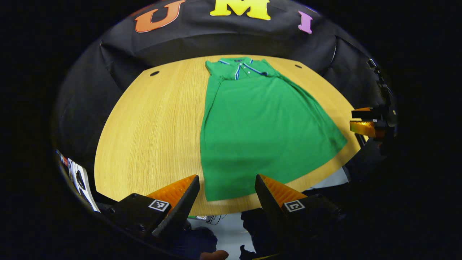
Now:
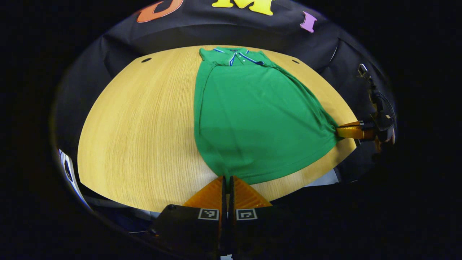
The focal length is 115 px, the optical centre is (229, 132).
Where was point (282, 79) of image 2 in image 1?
[286, 89]
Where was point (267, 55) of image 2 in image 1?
[271, 63]
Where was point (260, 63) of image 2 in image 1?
[265, 73]
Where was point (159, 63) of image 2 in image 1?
[168, 76]
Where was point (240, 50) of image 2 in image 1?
[244, 60]
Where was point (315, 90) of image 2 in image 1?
[319, 95]
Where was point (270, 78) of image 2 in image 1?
[275, 89]
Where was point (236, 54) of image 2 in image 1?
[240, 65]
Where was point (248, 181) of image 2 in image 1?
hidden
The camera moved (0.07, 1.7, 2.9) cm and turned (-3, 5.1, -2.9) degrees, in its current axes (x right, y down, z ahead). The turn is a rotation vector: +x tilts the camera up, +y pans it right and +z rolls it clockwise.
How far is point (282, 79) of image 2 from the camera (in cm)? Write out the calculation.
In image 1: (286, 89)
Lens distortion: too large to triangulate
Depth by eye: about 27.7 cm
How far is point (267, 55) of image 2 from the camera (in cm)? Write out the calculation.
In image 1: (271, 63)
Lens distortion: too large to triangulate
Depth by eye: about 42.5 cm
